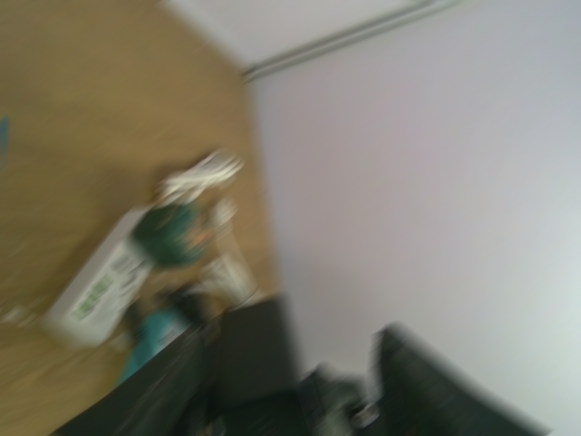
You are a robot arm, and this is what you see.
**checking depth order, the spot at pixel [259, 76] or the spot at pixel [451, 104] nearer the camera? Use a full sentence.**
From the camera's viewpoint, the closer of the spot at pixel [259, 76] and the spot at pixel [451, 104] is the spot at pixel [451, 104].

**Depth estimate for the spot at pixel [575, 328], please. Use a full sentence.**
By my estimate, the spot at pixel [575, 328] is 61.8 centimetres from the camera.

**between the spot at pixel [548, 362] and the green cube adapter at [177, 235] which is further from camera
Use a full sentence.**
In this photo, of the spot at pixel [548, 362] and the green cube adapter at [177, 235], the more distant one is the spot at pixel [548, 362].

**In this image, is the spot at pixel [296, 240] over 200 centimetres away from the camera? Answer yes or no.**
No

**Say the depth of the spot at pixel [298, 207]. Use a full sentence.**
The z-distance from the camera to the spot at pixel [298, 207] is 82.4 centimetres.

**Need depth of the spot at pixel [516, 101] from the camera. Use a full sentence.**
The spot at pixel [516, 101] lies at roughly 66.2 centimetres from the camera.

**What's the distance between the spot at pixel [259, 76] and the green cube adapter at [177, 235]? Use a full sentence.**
The distance of the spot at pixel [259, 76] from the green cube adapter at [177, 235] is about 62.7 centimetres.

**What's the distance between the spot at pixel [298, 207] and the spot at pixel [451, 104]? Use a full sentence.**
In the real scene, the spot at pixel [298, 207] and the spot at pixel [451, 104] are separated by 38.1 centimetres, point to point.

